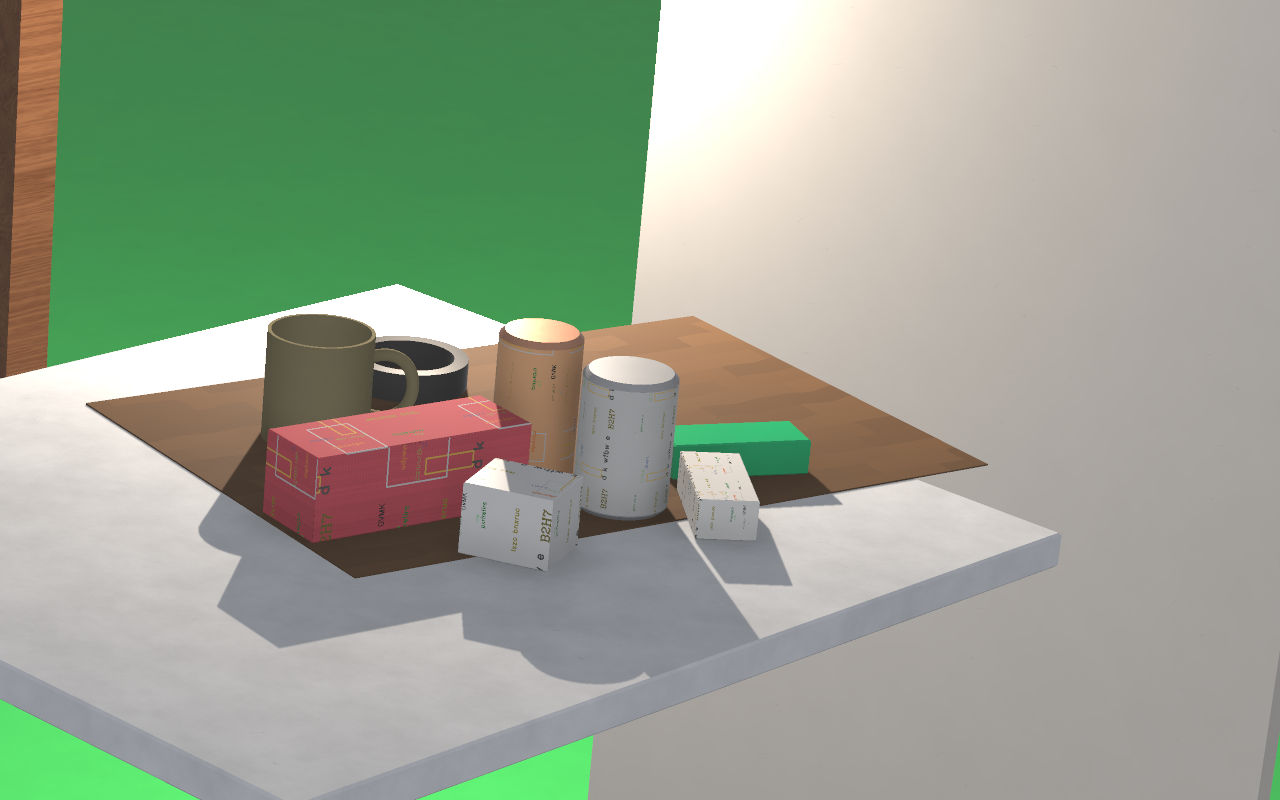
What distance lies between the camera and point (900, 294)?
3.76 meters

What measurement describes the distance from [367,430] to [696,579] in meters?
0.27

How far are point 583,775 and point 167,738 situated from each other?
168.3 centimetres

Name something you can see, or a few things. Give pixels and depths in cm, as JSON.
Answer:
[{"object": "box", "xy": [520, 514], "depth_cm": 307.5}, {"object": "can", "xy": [542, 385], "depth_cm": 320.5}]

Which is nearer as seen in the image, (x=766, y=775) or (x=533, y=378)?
(x=533, y=378)

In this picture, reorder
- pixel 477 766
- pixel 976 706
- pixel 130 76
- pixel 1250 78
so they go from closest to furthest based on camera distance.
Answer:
pixel 477 766, pixel 1250 78, pixel 976 706, pixel 130 76

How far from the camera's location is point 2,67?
4.44 m

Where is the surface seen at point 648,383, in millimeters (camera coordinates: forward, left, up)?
(3166, -6, 12)

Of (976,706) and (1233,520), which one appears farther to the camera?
(976,706)

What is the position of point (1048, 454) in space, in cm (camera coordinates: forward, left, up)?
(368.1, -35.9, -4.8)

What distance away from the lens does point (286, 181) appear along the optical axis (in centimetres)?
635.9

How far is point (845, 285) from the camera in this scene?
12.469ft

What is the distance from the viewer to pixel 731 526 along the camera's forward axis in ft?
10.41

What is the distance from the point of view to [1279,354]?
349.7 centimetres

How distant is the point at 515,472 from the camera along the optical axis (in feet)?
10.21

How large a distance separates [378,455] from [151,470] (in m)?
0.21

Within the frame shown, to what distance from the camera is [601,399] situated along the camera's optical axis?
3167 millimetres

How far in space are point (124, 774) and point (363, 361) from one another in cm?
116.1
